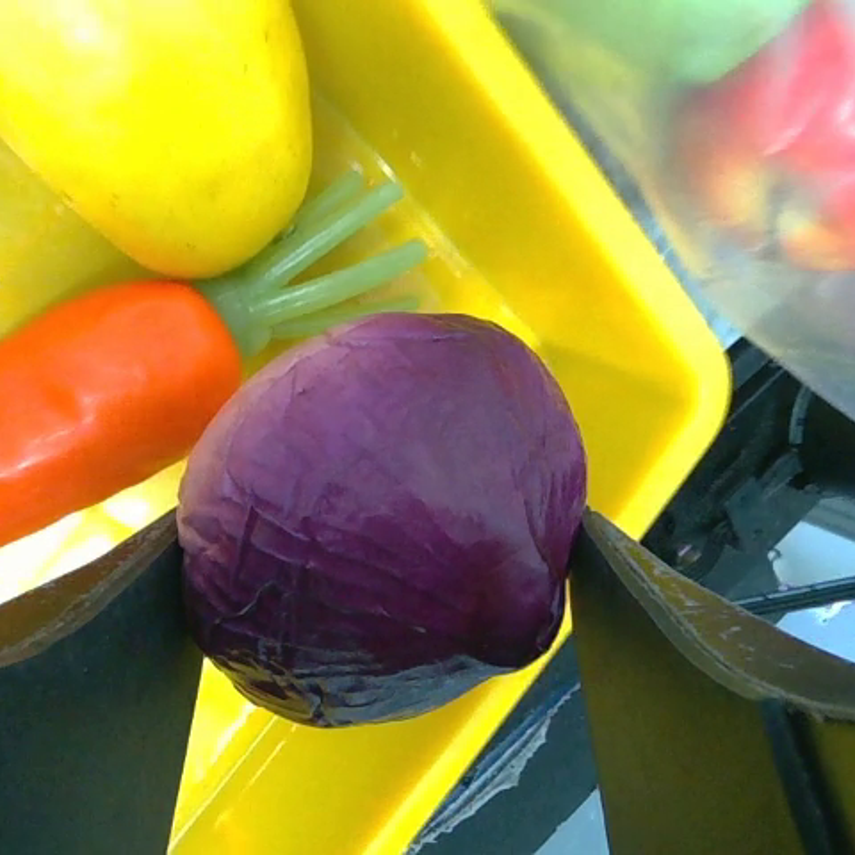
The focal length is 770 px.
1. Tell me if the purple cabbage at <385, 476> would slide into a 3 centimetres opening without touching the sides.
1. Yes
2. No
2.
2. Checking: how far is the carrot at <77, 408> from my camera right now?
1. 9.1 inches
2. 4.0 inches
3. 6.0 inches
3.
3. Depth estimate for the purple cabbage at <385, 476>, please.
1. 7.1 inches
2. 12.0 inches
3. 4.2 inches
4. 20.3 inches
3.
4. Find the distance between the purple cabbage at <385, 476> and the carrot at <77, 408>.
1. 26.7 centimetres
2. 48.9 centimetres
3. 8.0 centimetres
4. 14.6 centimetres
3.
